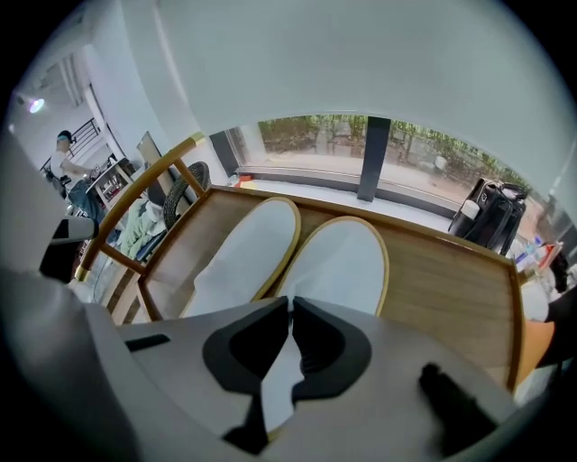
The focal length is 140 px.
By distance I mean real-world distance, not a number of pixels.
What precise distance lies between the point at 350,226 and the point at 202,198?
1.075 ft

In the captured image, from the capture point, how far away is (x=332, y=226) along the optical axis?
6.28 inches

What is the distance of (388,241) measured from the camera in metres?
0.154

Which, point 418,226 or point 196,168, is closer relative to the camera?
point 418,226

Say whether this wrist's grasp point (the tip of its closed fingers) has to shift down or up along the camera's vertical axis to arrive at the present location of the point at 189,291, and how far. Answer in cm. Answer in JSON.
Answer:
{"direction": "down", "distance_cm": 3.9}

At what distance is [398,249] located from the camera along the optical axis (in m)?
0.144

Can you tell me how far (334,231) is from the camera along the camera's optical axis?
0.512 ft

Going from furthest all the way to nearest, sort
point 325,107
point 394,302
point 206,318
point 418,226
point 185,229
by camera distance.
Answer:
1. point 325,107
2. point 185,229
3. point 418,226
4. point 394,302
5. point 206,318

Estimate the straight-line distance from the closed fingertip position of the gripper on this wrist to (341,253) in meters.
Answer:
0.078

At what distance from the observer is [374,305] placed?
0.392 ft

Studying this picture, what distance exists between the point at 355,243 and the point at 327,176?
2.033 ft

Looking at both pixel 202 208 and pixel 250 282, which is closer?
pixel 250 282

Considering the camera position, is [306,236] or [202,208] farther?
[202,208]

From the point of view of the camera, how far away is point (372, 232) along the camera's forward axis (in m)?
0.146

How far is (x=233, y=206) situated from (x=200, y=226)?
0.080 metres

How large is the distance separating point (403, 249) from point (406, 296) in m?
0.058

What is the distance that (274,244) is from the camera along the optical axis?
0.559ft

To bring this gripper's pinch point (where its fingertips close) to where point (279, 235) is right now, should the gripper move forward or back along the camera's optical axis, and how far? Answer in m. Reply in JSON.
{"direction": "forward", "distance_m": 0.069}

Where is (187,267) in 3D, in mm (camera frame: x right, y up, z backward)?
(-176, -62, -195)

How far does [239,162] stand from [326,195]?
741 mm

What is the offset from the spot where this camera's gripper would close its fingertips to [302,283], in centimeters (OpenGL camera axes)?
(1.8, -0.2, -3.1)

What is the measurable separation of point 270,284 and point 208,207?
235 mm

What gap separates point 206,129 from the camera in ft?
1.962

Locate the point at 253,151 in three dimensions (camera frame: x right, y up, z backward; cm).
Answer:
(-29.3, 62.1, -94.8)

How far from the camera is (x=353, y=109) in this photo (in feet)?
1.011

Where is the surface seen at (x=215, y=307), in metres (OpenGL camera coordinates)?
(-0.090, -0.090, -0.138)

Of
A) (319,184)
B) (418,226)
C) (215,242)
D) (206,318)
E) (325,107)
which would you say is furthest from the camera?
(319,184)
